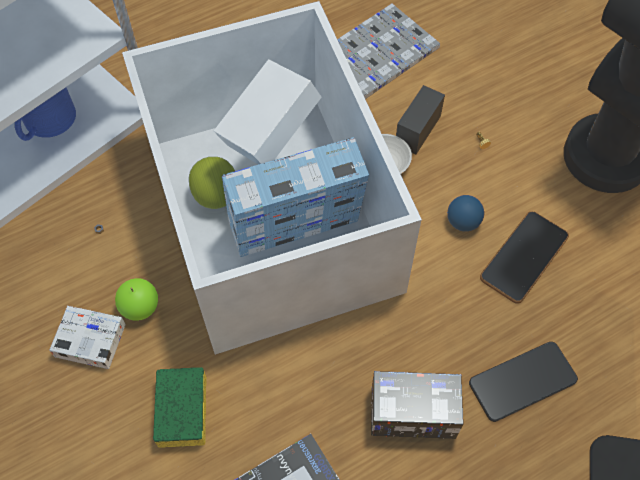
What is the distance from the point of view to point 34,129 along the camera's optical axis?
4.450 feet

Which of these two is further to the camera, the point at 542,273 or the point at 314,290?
the point at 542,273

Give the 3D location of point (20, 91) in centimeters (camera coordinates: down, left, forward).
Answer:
(-21.2, 42.8, 119.4)

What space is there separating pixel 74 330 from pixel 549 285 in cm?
70.7

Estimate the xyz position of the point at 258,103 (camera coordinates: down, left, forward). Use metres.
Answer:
(-0.191, 0.086, 1.170)

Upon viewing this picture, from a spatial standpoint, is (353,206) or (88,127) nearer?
(353,206)

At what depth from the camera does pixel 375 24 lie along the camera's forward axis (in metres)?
1.504

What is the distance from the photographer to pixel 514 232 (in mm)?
1300

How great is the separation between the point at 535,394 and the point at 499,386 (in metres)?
0.051

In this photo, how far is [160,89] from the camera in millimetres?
1280

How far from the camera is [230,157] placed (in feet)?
4.518

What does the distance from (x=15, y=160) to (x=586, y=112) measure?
955 mm

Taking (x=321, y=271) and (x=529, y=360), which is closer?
(x=321, y=271)

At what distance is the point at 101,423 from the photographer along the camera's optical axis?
116.6cm

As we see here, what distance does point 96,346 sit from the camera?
46.90 inches

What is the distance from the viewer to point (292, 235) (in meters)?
1.275

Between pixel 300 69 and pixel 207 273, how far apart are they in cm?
36.4
